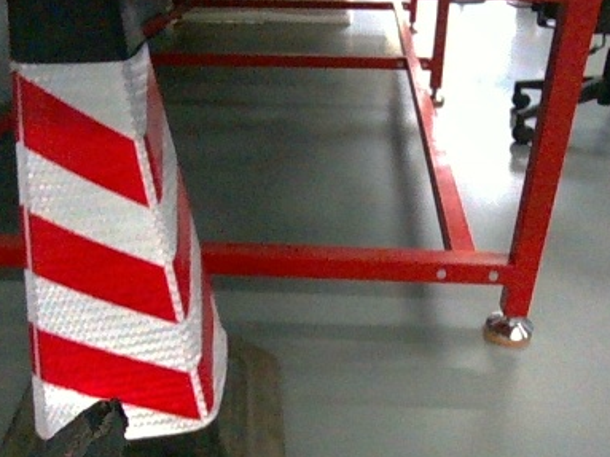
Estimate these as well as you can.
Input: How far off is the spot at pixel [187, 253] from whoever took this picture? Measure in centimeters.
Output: about 73.0cm
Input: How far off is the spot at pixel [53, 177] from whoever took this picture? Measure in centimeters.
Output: about 61.7cm
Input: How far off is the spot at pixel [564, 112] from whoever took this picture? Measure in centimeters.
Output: about 85.8cm
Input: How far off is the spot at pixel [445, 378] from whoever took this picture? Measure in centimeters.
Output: about 96.6cm
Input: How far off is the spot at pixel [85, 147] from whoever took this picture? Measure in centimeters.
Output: about 61.1cm
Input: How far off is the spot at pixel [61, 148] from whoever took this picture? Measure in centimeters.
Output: about 60.9cm
